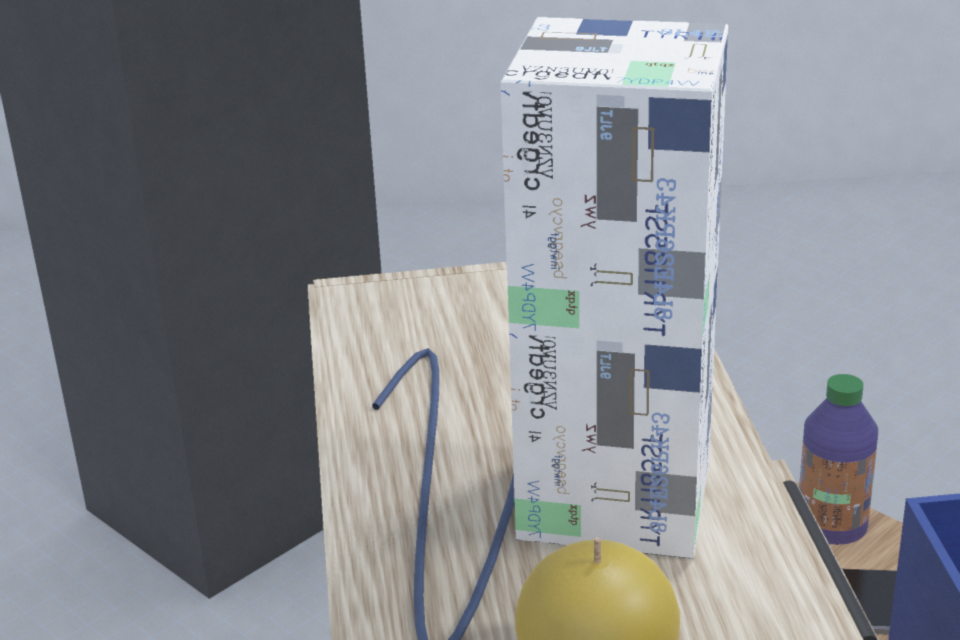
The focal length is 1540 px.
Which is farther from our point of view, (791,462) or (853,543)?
(791,462)

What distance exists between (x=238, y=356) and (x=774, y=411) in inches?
45.97

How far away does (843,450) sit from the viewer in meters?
1.29

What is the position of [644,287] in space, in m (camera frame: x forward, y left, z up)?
(0.591, -0.063, 0.013)

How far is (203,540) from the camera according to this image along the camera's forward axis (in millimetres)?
2629

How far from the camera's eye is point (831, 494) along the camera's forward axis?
1.31 m

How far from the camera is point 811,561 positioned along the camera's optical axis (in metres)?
0.66

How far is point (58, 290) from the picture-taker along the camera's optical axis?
103.85 inches

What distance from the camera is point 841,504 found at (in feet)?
4.32

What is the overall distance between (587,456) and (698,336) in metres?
0.08

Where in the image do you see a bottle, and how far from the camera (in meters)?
(840,461), 1.294 meters

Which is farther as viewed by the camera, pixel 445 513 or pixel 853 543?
pixel 853 543

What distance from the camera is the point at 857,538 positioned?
1.34 meters

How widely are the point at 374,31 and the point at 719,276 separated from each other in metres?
1.04

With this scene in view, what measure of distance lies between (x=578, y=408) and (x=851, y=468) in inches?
28.77

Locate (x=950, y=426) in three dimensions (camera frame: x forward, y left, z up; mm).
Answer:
(3063, -938, -212)

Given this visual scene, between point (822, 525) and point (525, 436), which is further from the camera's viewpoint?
point (822, 525)

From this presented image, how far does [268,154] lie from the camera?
244.8cm
